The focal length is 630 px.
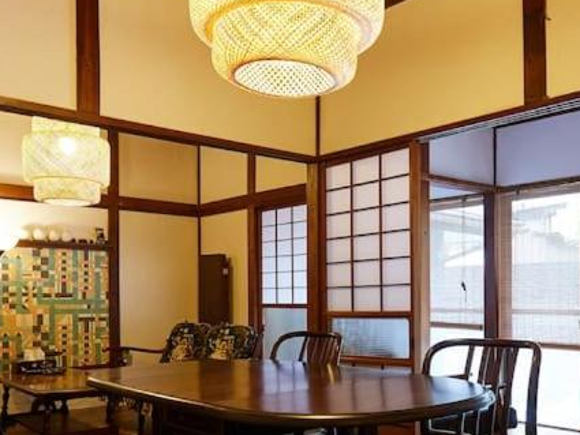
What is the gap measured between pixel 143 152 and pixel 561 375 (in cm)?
476

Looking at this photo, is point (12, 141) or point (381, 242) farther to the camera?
point (12, 141)

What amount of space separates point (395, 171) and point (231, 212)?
2.99 metres

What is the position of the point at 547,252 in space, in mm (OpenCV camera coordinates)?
(2203, 318, 5248)

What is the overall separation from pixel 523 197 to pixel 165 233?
12.3ft

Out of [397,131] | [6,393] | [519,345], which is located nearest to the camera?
[519,345]

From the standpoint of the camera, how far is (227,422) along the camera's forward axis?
193 cm

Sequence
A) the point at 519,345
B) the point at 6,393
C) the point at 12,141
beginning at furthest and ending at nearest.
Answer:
the point at 12,141, the point at 6,393, the point at 519,345

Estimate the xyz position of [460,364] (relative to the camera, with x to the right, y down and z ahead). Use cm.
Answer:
(166, 144, 588)

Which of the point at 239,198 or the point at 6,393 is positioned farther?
the point at 239,198

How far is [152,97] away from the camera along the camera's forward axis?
366 cm

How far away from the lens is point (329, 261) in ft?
15.0

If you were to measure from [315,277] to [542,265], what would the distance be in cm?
209

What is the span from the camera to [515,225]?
5515 mm

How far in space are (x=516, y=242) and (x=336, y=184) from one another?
198cm

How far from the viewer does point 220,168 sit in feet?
22.8

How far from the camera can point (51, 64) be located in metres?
3.34

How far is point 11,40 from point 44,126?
56.2 inches

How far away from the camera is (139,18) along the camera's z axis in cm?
372

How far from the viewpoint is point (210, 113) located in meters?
3.93

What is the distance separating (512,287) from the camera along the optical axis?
5444mm

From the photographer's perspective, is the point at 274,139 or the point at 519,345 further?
the point at 274,139

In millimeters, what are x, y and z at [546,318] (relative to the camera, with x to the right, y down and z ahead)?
(2189, 870, 5171)
